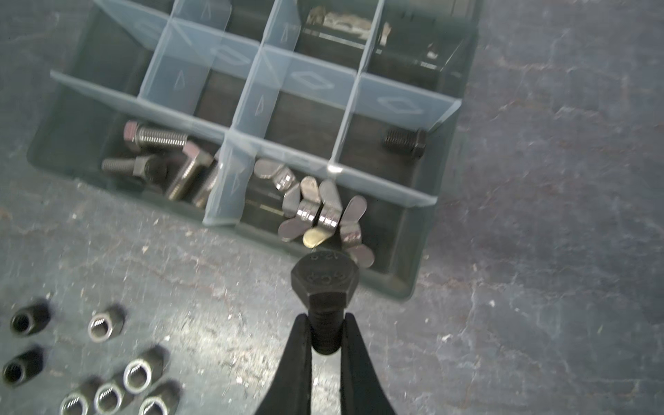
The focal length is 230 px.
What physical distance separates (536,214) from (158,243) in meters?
0.338

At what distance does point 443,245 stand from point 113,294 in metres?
0.297

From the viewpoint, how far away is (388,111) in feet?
0.637

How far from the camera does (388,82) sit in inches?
6.30

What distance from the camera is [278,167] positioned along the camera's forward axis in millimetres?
199

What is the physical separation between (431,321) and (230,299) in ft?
0.569

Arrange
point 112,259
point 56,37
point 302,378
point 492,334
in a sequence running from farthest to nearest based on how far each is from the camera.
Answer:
point 56,37 > point 112,259 > point 492,334 > point 302,378

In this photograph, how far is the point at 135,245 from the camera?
213 mm

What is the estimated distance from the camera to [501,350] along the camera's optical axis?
0.624 feet

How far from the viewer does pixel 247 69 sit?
0.675ft

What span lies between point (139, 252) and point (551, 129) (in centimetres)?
39.0

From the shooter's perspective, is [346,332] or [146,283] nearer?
[346,332]

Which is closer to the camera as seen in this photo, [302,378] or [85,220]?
[302,378]

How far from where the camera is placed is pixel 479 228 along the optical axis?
0.202 m

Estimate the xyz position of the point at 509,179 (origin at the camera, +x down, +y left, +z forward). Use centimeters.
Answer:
(-1.6, -16.3, 20.6)

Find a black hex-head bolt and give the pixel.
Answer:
[325, 284]

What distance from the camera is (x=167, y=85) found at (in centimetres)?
18.7

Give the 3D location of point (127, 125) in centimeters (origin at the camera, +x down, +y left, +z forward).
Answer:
(-5.8, 17.0, 19.8)
